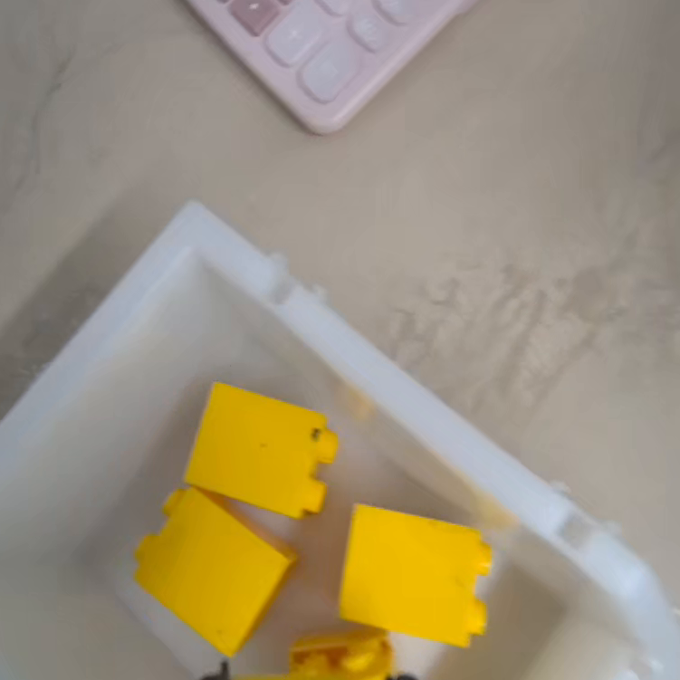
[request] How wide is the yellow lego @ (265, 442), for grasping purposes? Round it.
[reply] 0.04 m
